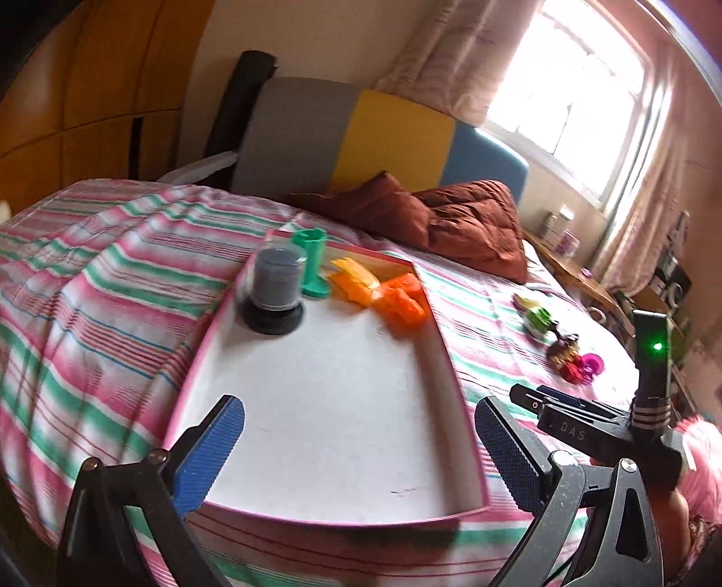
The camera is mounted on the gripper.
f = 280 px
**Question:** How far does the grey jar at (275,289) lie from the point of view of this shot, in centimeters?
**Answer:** Somewhere near 21 cm.

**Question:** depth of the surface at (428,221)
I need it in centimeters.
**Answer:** That's 48 cm.

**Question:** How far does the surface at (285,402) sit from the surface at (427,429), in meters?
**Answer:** About 0.11 m, straight-line.

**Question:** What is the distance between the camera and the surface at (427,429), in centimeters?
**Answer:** Its depth is about 20 cm.

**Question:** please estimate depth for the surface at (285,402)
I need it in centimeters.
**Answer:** The camera is 18 cm from the surface at (285,402).

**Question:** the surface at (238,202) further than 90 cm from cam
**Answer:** No.

